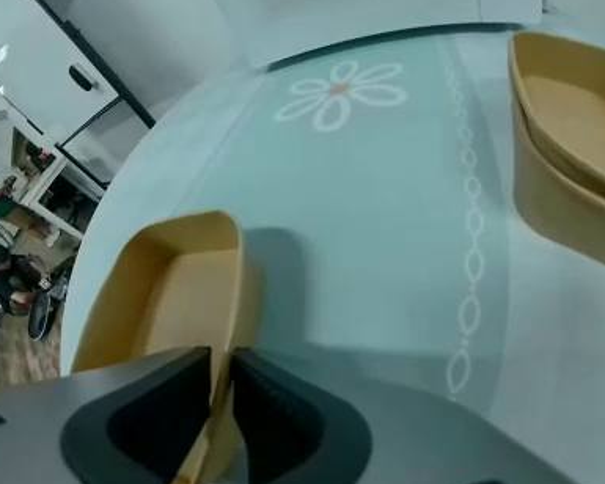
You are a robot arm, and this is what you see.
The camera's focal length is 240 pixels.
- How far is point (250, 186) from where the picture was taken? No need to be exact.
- 217 millimeters.
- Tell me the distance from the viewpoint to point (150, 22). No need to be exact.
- 590 millimeters.
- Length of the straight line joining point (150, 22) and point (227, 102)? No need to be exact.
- 790 millimeters.
